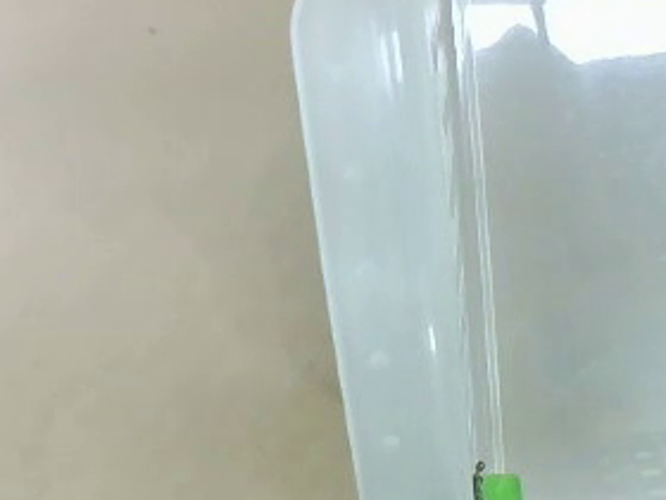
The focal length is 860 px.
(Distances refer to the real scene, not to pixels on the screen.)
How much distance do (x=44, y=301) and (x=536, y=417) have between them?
0.381ft

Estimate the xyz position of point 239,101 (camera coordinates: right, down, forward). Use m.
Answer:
(-0.019, -0.030, 0.174)

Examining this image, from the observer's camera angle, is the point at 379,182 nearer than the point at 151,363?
Yes

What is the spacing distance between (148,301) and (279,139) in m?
0.048

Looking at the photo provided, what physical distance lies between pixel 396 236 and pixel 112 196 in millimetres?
111

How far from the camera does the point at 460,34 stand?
163 mm

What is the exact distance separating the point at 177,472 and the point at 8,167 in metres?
0.082

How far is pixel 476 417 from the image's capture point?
0.185 m

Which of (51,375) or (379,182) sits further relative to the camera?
(51,375)

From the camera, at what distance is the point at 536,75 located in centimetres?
16.4

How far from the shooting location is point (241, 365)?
0.192m

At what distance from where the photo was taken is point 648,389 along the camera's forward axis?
7.13 inches

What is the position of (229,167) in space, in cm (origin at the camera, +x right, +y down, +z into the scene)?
(-2.2, -1.7, 17.9)

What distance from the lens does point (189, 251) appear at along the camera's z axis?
18.6 cm

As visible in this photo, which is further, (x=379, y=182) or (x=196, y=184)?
(x=196, y=184)

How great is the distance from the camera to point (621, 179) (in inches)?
6.63

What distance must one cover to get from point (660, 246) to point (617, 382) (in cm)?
3.2

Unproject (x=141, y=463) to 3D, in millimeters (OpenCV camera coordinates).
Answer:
(-48, 52, 205)

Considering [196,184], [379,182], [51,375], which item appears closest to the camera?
[379,182]

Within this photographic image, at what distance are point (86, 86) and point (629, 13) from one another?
4.44 inches

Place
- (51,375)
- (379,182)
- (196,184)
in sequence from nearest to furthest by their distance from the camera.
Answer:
(379,182), (196,184), (51,375)

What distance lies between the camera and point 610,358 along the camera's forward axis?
18.0 cm

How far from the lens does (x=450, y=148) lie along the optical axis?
16.9cm
